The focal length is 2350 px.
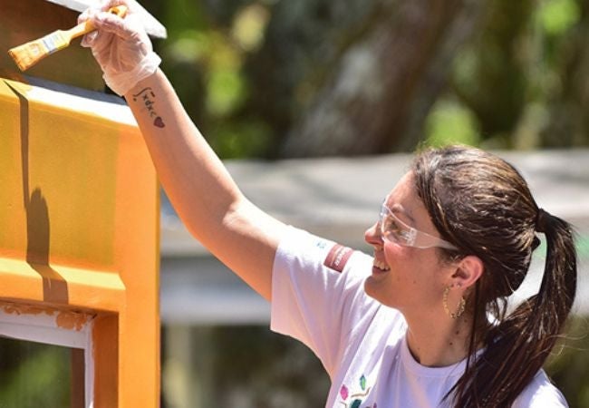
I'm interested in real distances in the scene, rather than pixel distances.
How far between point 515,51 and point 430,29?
852 cm

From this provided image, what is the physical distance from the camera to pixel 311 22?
18266 millimetres

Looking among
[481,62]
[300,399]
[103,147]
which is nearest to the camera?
[103,147]

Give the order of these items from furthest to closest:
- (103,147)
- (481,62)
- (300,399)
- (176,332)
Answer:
(481,62)
(176,332)
(300,399)
(103,147)

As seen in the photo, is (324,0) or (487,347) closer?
(487,347)

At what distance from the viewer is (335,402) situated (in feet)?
17.3

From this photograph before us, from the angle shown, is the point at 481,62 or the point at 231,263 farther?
the point at 481,62

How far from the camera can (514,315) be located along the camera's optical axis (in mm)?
5273

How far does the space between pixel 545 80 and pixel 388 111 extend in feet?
23.3

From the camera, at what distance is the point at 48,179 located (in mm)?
4539

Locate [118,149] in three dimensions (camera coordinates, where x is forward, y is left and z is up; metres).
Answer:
(4.93, 0.37, 0.12)

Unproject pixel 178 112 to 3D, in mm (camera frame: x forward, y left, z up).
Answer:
(5199, 256, 202)

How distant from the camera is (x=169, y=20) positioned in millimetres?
22312

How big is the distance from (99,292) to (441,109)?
75.7 feet

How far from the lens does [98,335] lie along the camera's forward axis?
484 centimetres

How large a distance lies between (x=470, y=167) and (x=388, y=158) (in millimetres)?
11510

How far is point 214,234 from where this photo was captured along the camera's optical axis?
5.36 metres

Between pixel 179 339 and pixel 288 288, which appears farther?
pixel 179 339

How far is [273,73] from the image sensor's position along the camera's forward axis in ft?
62.8

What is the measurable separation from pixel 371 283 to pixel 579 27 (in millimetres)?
19450

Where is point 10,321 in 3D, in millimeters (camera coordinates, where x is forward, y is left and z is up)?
(4449, 539, -223)

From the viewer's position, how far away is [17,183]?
4.37m

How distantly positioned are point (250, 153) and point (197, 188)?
51.6 ft
